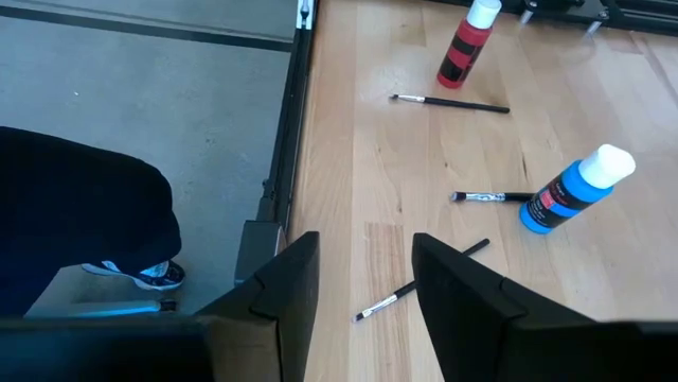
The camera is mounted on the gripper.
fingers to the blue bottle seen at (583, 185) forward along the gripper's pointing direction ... 15.2 centimetres
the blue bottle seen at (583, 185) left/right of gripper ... right
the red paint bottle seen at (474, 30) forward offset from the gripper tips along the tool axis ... 28.6 centimetres
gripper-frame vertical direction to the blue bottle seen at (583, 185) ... down
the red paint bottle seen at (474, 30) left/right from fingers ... right: 12.7 centimetres
